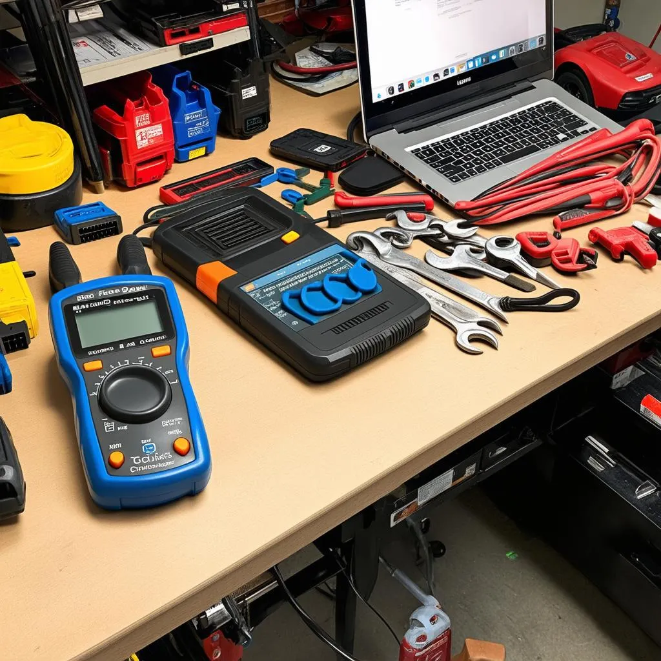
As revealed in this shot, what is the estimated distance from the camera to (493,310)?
2.77 ft

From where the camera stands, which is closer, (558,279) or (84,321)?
(84,321)

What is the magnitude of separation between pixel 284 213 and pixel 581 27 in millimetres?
854

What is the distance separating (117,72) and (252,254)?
0.36 metres

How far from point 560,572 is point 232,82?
102cm

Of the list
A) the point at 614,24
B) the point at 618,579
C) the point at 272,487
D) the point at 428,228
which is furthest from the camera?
the point at 614,24

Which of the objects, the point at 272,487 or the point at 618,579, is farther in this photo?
the point at 618,579

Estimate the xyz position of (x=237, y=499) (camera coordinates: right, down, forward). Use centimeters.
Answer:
(-8, 14, 64)

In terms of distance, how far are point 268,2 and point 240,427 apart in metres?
1.04

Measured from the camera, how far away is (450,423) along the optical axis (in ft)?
2.34

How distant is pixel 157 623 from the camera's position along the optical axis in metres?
0.58

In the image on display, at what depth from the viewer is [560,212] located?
1006mm

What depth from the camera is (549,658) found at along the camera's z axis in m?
1.24

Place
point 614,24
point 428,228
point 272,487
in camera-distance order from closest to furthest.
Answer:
point 272,487 < point 428,228 < point 614,24

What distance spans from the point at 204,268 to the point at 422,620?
0.59 meters

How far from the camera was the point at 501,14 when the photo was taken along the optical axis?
3.86 ft

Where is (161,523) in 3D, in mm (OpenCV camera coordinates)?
(-139, 159, 618)

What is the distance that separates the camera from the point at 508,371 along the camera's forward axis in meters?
0.77

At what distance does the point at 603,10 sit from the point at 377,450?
1541 mm

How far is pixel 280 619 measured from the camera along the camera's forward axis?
1313 mm

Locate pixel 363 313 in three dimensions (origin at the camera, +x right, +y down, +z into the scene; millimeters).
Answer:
(34, -18, 777)

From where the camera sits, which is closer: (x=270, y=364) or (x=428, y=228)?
(x=270, y=364)

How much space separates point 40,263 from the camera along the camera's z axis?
913mm
